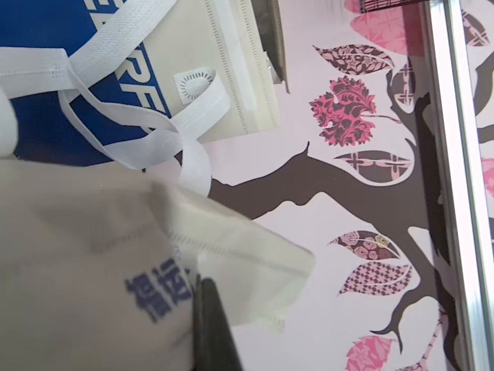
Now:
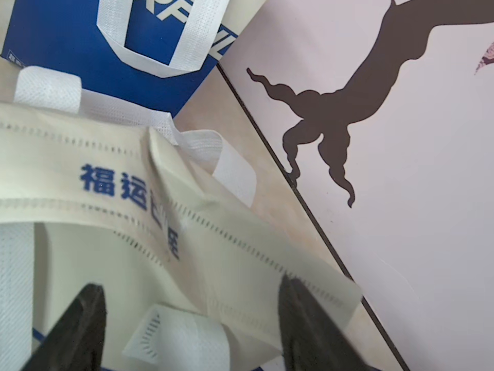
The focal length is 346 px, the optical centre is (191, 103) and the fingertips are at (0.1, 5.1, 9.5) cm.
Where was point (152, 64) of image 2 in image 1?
[91, 137]
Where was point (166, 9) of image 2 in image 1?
[133, 85]
